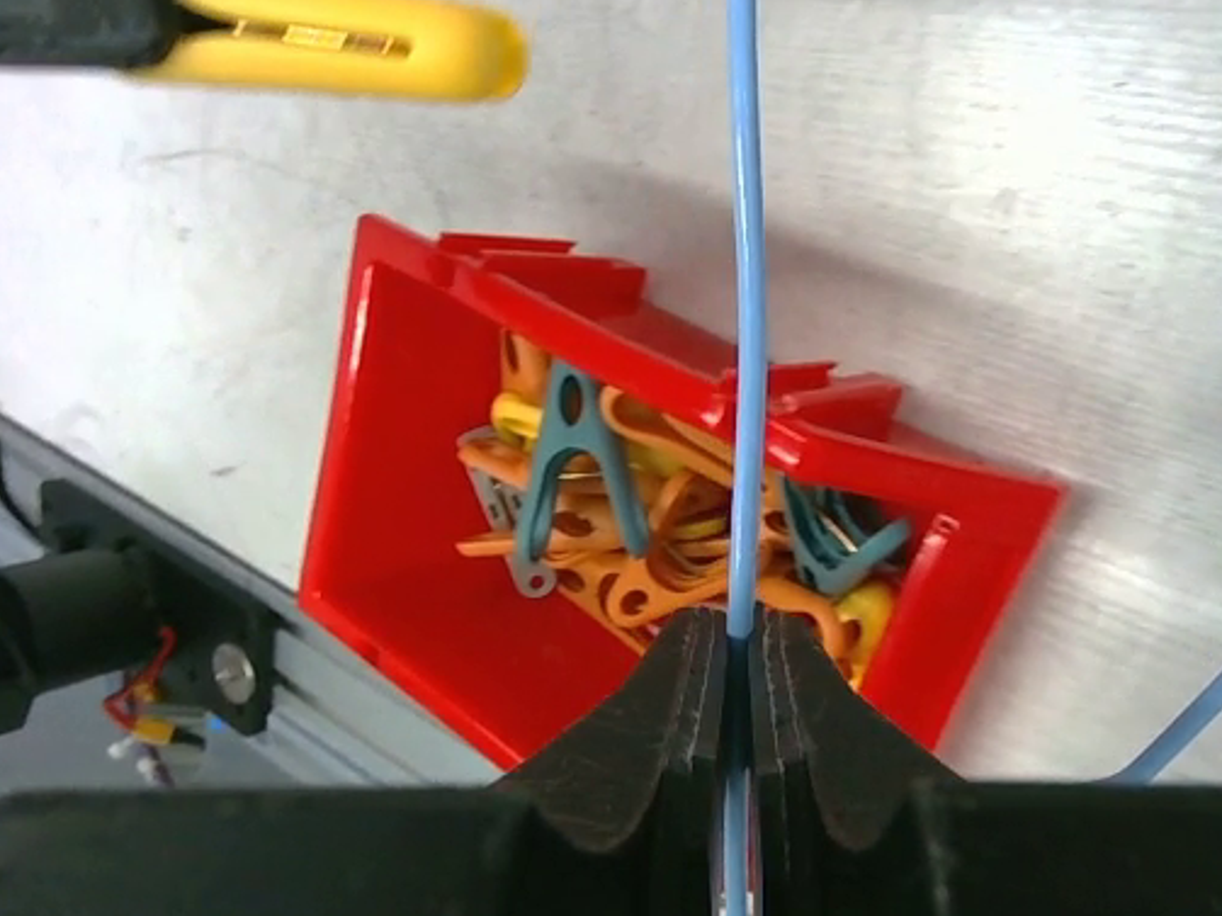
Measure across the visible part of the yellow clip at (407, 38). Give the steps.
Physical size ≈ 4.4 cm
Opposite edges: (185, 13), (528, 53)
Size in the image = sqrt((528 - 185)^2 + (53 - 13)^2) = 345 px
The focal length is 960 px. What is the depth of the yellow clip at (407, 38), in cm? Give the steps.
Distance = focal length * physical size / size in the image = 960 * 4.4 / 345 = 12.2 cm
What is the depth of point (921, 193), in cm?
24.2
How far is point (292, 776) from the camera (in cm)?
44.6
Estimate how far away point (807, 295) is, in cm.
26.3
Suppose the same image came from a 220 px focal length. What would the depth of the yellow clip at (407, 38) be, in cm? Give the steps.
Distance = focal length * physical size / size in the image = 220 * 4.4 / 345 = 2.8 cm
